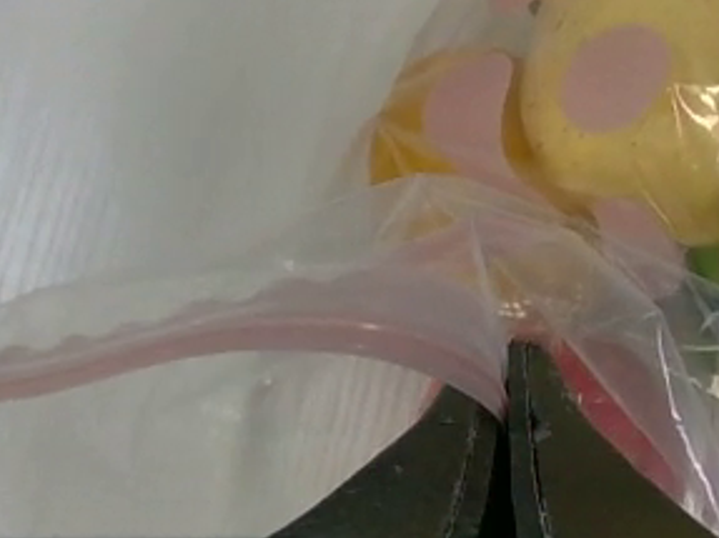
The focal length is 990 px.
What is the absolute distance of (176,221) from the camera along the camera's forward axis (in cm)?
33.9

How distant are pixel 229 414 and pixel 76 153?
0.101 m

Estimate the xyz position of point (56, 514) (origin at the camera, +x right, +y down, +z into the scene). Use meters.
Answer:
(-0.096, 0.079, 0.343)

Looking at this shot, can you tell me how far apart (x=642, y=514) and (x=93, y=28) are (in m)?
0.302

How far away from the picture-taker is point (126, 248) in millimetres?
341

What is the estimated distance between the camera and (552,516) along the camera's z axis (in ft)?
0.273

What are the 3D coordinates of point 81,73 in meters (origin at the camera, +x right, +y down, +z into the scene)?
(-0.091, -0.066, 0.345)

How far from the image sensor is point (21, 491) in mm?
345

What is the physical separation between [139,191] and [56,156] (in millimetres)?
30

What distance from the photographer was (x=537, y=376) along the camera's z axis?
126 mm

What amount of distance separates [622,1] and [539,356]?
0.339 feet

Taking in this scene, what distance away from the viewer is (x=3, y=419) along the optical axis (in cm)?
34.2

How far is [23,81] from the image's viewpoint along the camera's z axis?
348 millimetres

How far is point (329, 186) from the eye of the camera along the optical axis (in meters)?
0.331

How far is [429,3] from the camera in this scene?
32.6cm

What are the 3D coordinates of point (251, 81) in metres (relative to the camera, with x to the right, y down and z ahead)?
(-0.035, -0.063, 0.336)

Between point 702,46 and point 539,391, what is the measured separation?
4.36 inches
